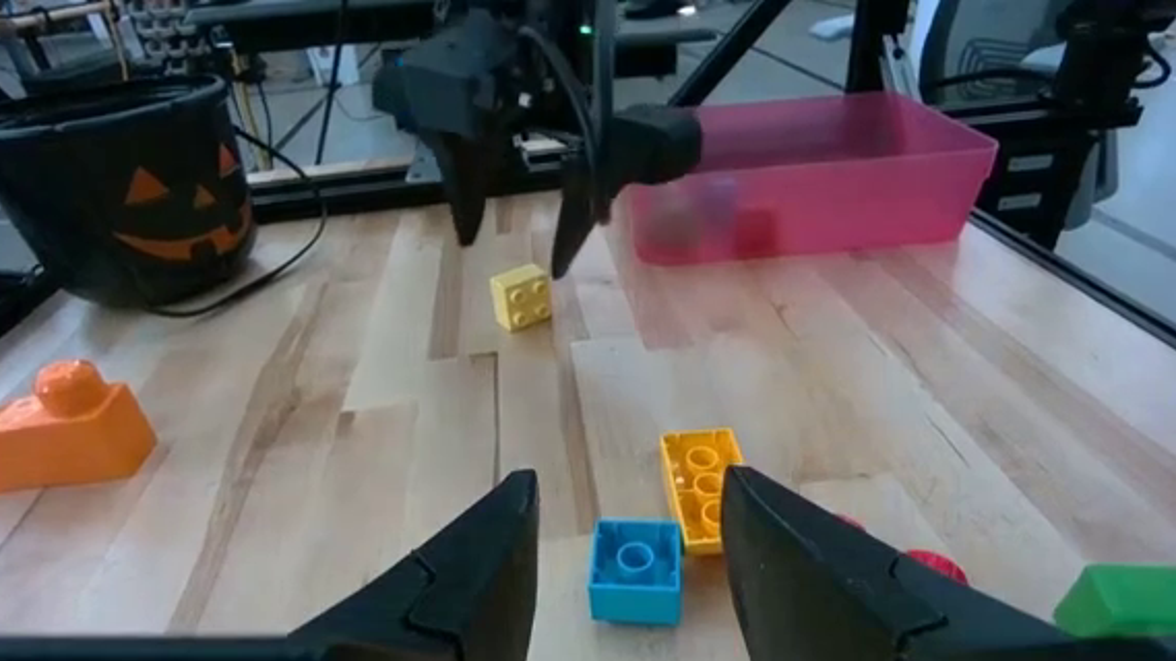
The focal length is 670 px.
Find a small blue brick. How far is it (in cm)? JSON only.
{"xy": [635, 581], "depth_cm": 23.2}
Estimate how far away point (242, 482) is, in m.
0.325
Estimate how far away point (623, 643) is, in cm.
23.7
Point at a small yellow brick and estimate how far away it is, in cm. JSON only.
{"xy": [519, 288], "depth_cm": 41.5}
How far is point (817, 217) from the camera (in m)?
0.463
